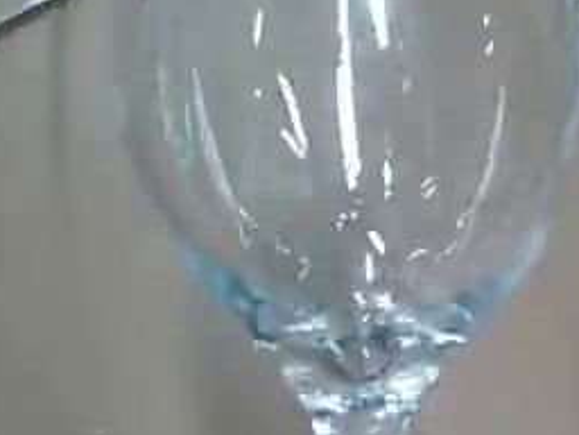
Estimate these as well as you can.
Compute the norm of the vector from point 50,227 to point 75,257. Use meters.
About 0.019 metres apart.
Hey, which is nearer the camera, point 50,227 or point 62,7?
Looks like point 50,227.
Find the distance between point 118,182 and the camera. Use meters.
That's 0.389 metres.
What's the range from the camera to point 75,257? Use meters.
Its depth is about 0.366 metres.
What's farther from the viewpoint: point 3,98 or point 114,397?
Point 3,98 is more distant.
